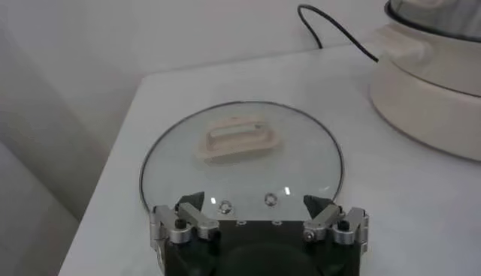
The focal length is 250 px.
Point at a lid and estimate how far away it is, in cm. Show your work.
Location: (249, 152)
Edge pixels: (144, 161), (342, 161)
Apparent size = 342 - 144 = 198 px
Real size: about 28.0 cm
Distance from the camera = focal length * real size / apparent size = 250 * 28.0 / 198 = 35.4 cm
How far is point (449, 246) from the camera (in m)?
0.237
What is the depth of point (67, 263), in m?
0.268
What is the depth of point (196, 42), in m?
0.577
